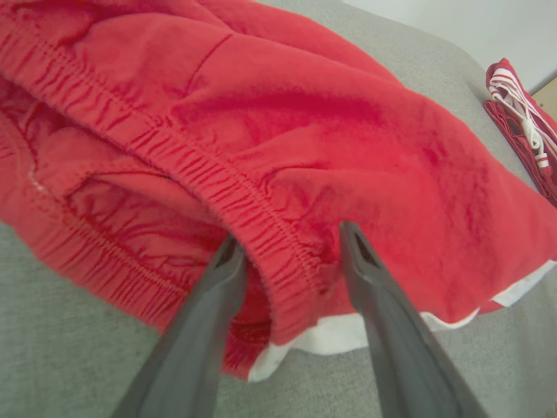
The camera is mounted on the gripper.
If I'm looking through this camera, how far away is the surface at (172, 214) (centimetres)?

Maybe 10.4 cm.

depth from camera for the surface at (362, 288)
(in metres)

The surface at (362, 288) sits about 0.078 m away.

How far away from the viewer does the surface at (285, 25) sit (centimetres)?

The depth is 14.0 cm.

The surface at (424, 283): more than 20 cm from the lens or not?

nope

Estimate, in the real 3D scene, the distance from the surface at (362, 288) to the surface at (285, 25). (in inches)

My estimate is 5.1 in.

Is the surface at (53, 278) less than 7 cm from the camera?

nope

